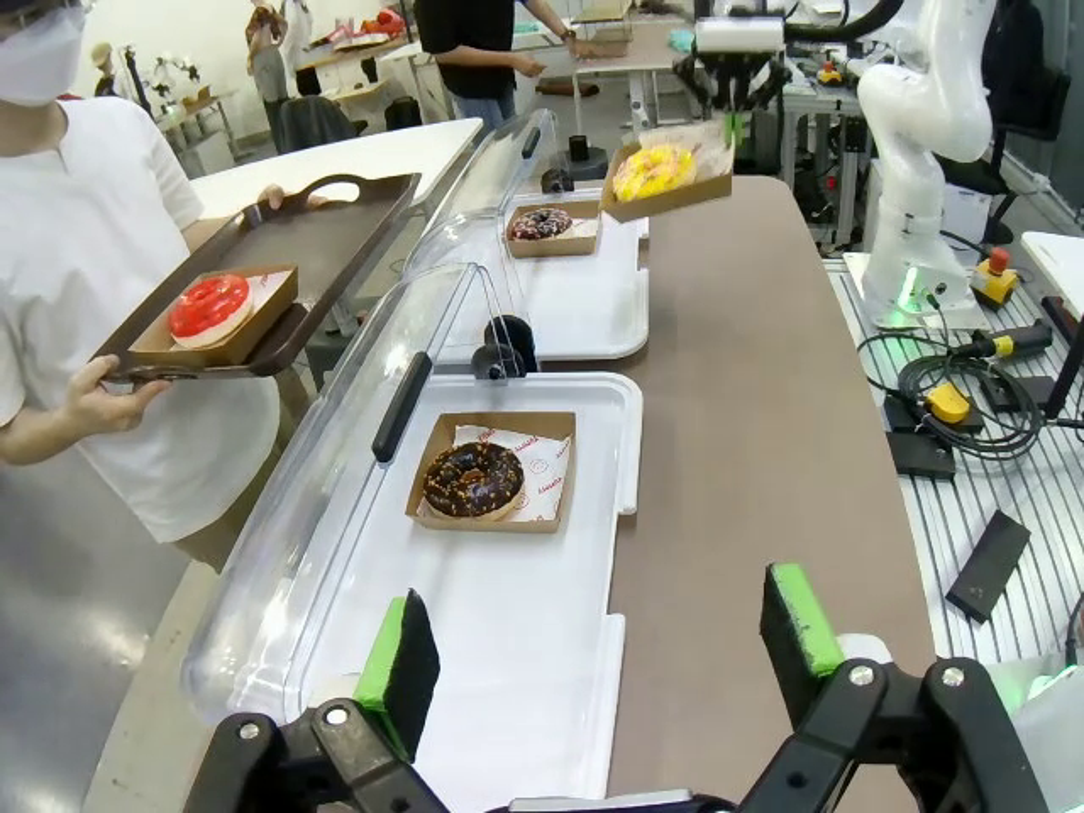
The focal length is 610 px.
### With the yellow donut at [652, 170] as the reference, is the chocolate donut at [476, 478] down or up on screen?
down

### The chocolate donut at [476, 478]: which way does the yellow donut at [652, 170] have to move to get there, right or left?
left

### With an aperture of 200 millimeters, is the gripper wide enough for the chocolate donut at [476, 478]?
Yes.

